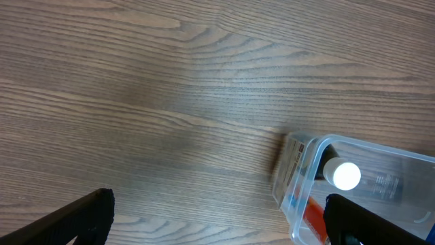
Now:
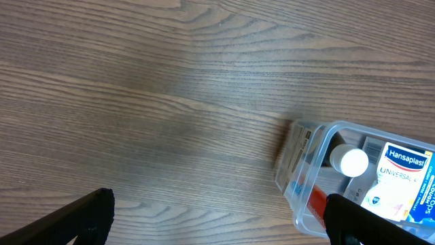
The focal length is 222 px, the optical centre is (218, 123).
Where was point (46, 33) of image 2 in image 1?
[51, 52]
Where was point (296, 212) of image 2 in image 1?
[292, 225]
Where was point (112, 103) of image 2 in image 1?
[113, 119]
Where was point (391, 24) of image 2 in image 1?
[382, 42]
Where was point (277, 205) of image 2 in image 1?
[276, 219]
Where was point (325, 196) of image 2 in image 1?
[320, 208]
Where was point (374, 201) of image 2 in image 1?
hidden
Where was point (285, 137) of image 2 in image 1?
[283, 151]
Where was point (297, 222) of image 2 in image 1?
[293, 235]
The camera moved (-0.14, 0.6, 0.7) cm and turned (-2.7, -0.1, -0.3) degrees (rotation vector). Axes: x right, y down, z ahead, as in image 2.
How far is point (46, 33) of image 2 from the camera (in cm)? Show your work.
Same point in image 1: (51, 52)
Lens distortion: small
Corrected for the turn = (51, 52) rotated by (2.7, 0.1, 0.3) degrees = (49, 39)
Disparity in y = 39 - 33 = 6 px, too small to triangulate
Depth ≈ 26.9 cm
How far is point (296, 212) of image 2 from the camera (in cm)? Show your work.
Same point in image 1: (292, 225)
Lens distortion: small
Corrected for the turn = (292, 225) rotated by (2.7, 0.1, 0.3) degrees = (290, 213)
Disparity in x = 290 - 296 = -6 px, too small to triangulate
Depth ≈ 24.6 cm
